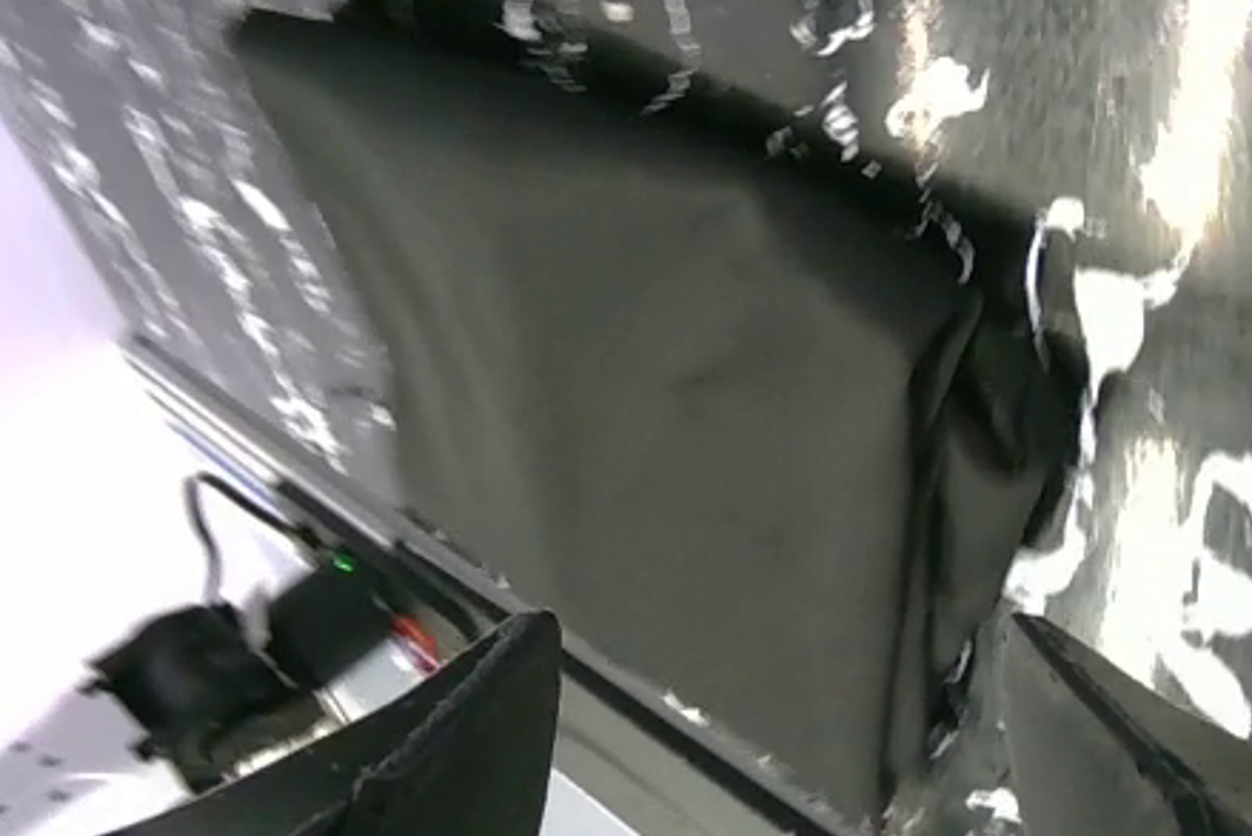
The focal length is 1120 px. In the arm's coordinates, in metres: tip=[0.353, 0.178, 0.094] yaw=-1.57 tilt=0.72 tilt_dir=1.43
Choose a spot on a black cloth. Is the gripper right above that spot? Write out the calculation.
Black cloth: pixel (725, 418)
Spot straight below the gripper: (1110, 325)
Offset right in the image ≈ -0.077 m
Offset up in the image ≈ -0.051 m
Image right, in the arm's axes = (cos(yaw), sin(yaw)) = (cos(-1.57), sin(-1.57)) = (0.001, -1.000)
Image up, in the arm's axes = (-sin(yaw), cos(yaw)) = (1.000, 0.001)
Move = offset right × image right + offset up × image up = -0.077 × (0.001, -1.000) + (-0.051) × (1.000, 0.001) = (-0.051, 0.077) m
Goal = tip + move = (0.353, 0.178) + (-0.051, 0.077) = (0.302, 0.255) m
Length of the move = √((-0.051)² + 0.077²) = 0.092 m
Lined up (within 0.02 m)? 0.092 ≥ 0.02, so no
